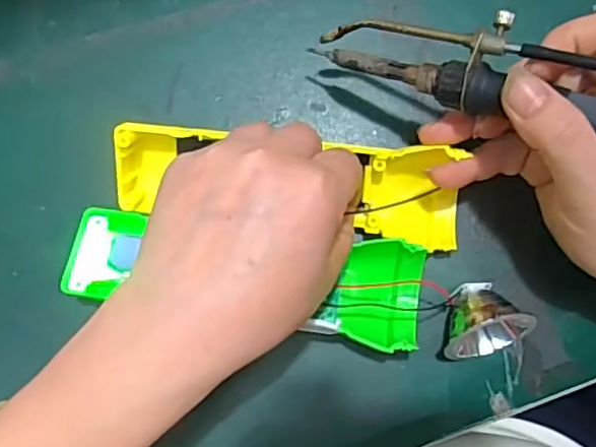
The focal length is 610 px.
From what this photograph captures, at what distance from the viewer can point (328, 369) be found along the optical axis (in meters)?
0.303

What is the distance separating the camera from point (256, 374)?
0.307 metres

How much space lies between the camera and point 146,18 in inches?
12.89

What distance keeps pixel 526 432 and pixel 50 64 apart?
339mm

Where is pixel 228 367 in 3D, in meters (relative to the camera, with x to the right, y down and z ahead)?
(-0.024, 0.050, 0.218)

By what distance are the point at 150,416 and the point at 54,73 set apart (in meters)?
0.196

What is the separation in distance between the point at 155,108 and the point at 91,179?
1.89 inches

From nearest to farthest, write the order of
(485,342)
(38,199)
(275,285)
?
(275,285) → (485,342) → (38,199)

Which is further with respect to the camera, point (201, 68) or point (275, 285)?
point (201, 68)

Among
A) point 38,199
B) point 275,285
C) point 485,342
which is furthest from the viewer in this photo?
point 38,199

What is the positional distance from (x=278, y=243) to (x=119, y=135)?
0.116m

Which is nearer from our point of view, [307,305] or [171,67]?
[307,305]

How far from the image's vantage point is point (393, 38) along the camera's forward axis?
324mm

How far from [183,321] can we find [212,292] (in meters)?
0.014

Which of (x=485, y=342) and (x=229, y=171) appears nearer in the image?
(x=229, y=171)

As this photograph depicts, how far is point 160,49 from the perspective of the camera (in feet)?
1.066

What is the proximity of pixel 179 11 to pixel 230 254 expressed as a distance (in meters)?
0.171

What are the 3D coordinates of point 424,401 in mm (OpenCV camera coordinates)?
(64, 89, 302)

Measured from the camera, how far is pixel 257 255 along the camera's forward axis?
0.213 metres

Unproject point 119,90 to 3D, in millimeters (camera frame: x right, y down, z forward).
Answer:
(-90, -68, 322)

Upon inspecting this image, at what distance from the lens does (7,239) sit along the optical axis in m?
0.318

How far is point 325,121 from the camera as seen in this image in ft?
1.040

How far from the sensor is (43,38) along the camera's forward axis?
12.92 inches
